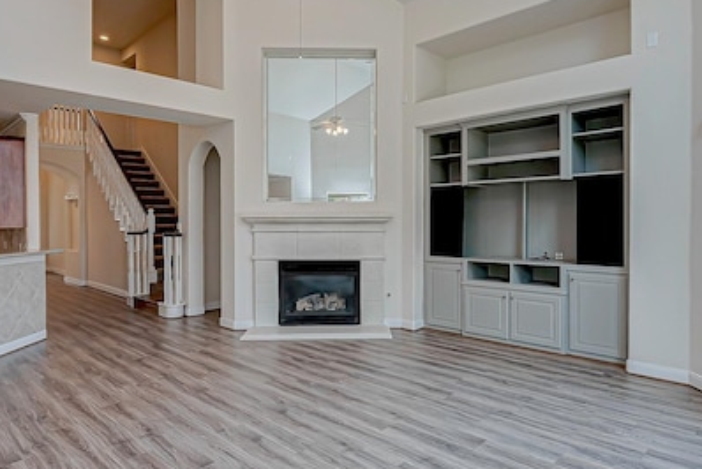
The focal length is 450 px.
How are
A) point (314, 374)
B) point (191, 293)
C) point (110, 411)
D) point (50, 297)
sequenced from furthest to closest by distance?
point (50, 297) → point (191, 293) → point (314, 374) → point (110, 411)

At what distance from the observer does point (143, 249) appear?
24.1 feet

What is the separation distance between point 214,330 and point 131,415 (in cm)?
254

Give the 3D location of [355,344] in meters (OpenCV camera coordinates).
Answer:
(0.05, 1.28, 5.32)

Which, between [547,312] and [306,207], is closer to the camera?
[547,312]

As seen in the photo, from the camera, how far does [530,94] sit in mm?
4938

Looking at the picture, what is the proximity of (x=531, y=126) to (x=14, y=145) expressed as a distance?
6.13 metres

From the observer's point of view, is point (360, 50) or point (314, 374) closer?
point (314, 374)

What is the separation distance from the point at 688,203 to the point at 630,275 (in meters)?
0.81

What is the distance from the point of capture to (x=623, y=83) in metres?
4.33

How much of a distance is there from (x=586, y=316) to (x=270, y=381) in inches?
129

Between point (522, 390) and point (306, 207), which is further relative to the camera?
point (306, 207)

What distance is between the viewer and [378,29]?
19.5 ft

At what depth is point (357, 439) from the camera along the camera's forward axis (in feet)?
9.88

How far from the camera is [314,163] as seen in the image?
19.8 feet

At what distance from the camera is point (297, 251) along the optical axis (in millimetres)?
5886

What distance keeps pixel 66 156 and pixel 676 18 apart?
10.1 metres

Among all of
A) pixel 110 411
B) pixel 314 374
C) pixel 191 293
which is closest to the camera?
pixel 110 411

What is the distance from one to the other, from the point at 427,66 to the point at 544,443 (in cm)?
478

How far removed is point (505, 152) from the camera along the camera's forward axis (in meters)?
5.81

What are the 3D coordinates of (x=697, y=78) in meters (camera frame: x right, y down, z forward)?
(2.98, -1.35, 3.90)

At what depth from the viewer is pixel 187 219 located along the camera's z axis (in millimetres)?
6534

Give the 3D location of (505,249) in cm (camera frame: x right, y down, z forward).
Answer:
(197, 18, 581)
